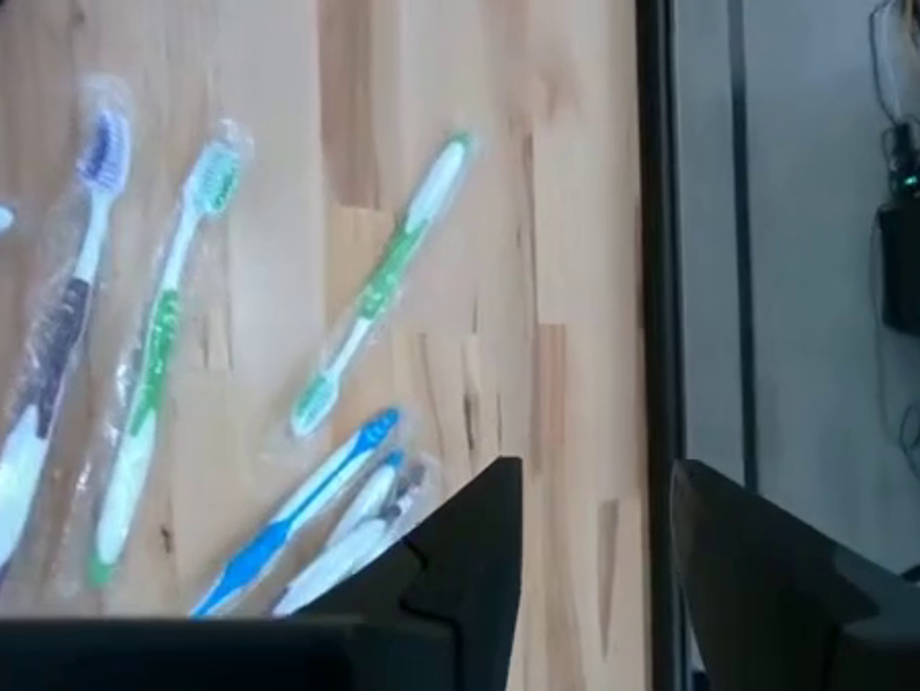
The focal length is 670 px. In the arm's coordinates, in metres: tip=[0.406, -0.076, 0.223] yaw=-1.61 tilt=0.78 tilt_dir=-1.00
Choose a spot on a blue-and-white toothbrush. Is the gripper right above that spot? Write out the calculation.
Blue-and-white toothbrush: at (105, 163)
Where the gripper would land: (221, 434)
Error right in the picture ≈ -0.050 m
Error up in the picture ≈ 0.104 m
Picture right, in the arm's axes = (cos(yaw), sin(yaw)) = (cos(-1.61), sin(-1.61)) = (-0.039, -0.999)
Picture up, in the arm's axes = (-sin(yaw), cos(yaw)) = (0.999, -0.039)
Move = error right · picture right + error up · picture up = -0.050 · (-0.039, -0.999) + 0.104 · (0.999, -0.039) = (0.106, 0.046) m
Goal = tip + move = (0.406, -0.076) + (0.106, 0.046) = (0.512, -0.030) m
Distance to move = √(0.106² + 0.046²) = 0.116 m
Lined up (within 0.02 m)? 0.116 ≥ 0.02, so no
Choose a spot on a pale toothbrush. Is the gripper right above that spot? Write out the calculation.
Pale toothbrush: at (437, 191)
Where the gripper would land: (221, 434)
Error right in the picture ≈ 0.101 m
Error up in the picture ≈ 0.127 m
Picture right, in the arm's axes = (cos(yaw), sin(yaw)) = (cos(-1.61), sin(-1.61)) = (-0.039, -0.999)
Picture up, in the arm's axes = (-sin(yaw), cos(yaw)) = (0.999, -0.039)
Move = error right · picture right + error up · picture up = 0.101 · (-0.039, -0.999) + 0.127 · (0.999, -0.039) = (0.123, -0.106) m
Goal = tip + move = (0.406, -0.076) + (0.123, -0.106) = (0.529, -0.182) m
Distance to move = √(0.123² + (-0.106)²) = 0.162 m
Lined up (within 0.02 m)? 0.162 ≥ 0.02, so no
